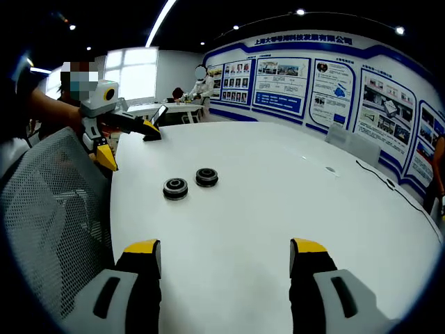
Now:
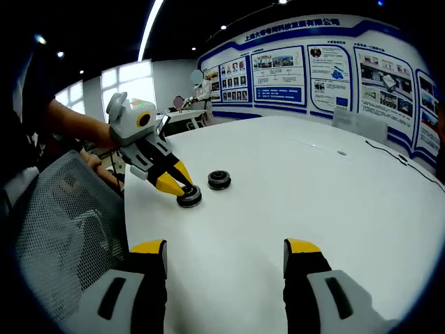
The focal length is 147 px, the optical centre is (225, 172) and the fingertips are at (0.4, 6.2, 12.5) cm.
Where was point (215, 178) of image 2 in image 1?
[203, 175]
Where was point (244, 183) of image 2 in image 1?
[231, 184]
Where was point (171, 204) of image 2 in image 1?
[157, 194]
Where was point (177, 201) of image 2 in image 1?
[163, 192]
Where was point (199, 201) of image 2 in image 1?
[185, 195]
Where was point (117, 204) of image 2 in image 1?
[104, 187]
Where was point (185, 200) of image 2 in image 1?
[171, 192]
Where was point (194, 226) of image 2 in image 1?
[178, 220]
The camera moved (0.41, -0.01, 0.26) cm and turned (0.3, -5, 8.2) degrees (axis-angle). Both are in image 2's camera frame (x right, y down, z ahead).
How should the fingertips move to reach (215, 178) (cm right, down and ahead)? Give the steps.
Same point in image 1: (203, 175)
Lens distortion: small
Without the rotation = (203, 175) rotated by (-0.3, 5, -8.2) degrees = (217, 178)
Shift in x = 217 − 215 = 2 px, too small to triangulate
Estimated depth ≈ 27.1 cm
Right of the camera ≈ -1.7 cm
Down from the camera ≈ 1.2 cm
Offset = (right, down, depth) − fingertips = (-1.7, 1.2, 27.1) − (0.4, 6.2, 12.5) = (-2.1, -5.0, 14.6) cm
Is that point where the fingertips would close? no
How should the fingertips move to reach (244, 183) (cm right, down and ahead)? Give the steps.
Same point in image 1: (231, 184)
Lens distortion: small
Without the rotation = (231, 184) rotated by (-0.3, 5, -8.2) degrees = (246, 183)
Shift in x = 246 − 244 = 2 px, too small to triangulate
Estimated depth ≈ 28.5 cm
Right of the camera = (x − centre x) × depth / focal length = (244 − 225) × 28.5 / 147 = 3.7 cm
Down from the camera = (y − centre y) × depth / focal length = (183 − 172) × 28.5 / 147 = 2.1 cm
Offset = (right, down, depth) − fingertips = (3.7, 2.1, 28.5) − (0.4, 6.2, 12.5) = (3.3, -4.1, 16.0) cm
Is that point where the fingertips would close? no
